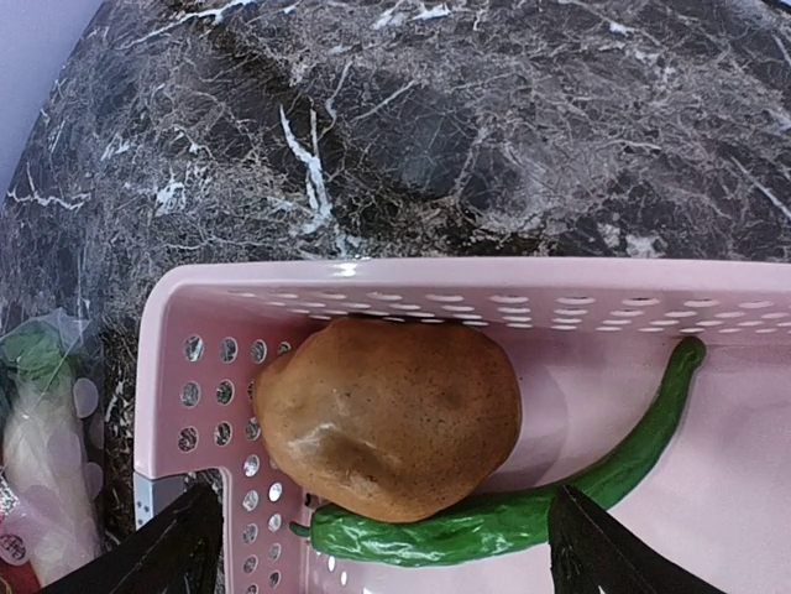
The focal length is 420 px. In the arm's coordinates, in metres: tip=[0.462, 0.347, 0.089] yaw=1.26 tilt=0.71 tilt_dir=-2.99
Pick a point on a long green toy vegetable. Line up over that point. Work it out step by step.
Long green toy vegetable: at (482, 526)
Going straight down, the gripper lands at: (408, 493)
Gap right in the image ≈ 0.018 m
Gap up in the image ≈ -0.017 m
Image right, in the arm's axes = (cos(yaw), sin(yaw)) = (cos(1.26), sin(1.26)) = (0.306, 0.952)
Image up, in the arm's axes = (-sin(yaw), cos(yaw)) = (-0.952, 0.306)
Move = gap right · image right + gap up · image up = 0.018 · (0.306, 0.952) + (-0.017) · (-0.952, 0.306) = (0.022, 0.012) m
Target = tip + move = (0.462, 0.347) + (0.022, 0.012) = (0.484, 0.359) m
Length of the move = √(0.022² + 0.012²) = 0.025 m
Lined up before moving (within 0.02 m)? 0.025 ≥ 0.02, so no
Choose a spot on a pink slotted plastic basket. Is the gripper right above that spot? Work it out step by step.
Pink slotted plastic basket: at (710, 482)
Going straight down, the gripper lands at: (408, 493)
Gap right in the image ≈ 0.105 m
Gap up in the image ≈ -0.013 m (measured in the arm's xy plane; from this camera angle, the point appears above the landing spot)
Image right, in the arm's axes = (cos(yaw), sin(yaw)) = (cos(1.26), sin(1.26)) = (0.306, 0.952)
Image up, in the arm's axes = (-sin(yaw), cos(yaw)) = (-0.952, 0.306)
Move = gap right · image right + gap up · image up = 0.105 · (0.306, 0.952) + (-0.013) · (-0.952, 0.306) = (0.045, 0.096) m
Target = tip + move = (0.462, 0.347) + (0.045, 0.096) = (0.507, 0.443) m
Length of the move = √(0.045² + 0.096²) = 0.106 m
Lined up (within 0.02 m)? 0.106 ≥ 0.02, so no
